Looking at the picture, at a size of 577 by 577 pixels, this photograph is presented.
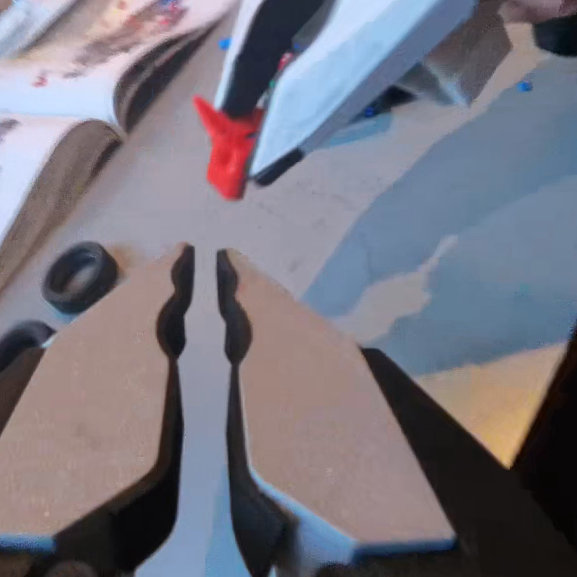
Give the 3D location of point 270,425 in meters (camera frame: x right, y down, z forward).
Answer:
(-0.004, 0.022, 0.080)

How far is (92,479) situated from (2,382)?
0.091 ft

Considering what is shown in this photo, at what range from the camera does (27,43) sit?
57.0cm

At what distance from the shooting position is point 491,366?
0.600ft

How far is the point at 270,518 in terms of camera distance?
6.9 centimetres

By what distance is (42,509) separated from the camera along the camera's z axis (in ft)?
0.203

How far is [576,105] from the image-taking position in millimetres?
236

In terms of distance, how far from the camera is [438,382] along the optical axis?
0.184m

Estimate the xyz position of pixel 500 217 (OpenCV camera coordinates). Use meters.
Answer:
(0.079, -0.027, 0.216)

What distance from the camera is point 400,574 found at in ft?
0.206

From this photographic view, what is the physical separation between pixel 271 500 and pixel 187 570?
127mm

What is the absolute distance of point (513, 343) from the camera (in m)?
0.185

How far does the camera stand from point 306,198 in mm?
258

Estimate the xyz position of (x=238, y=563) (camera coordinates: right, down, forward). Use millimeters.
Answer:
(-18, 92, 167)
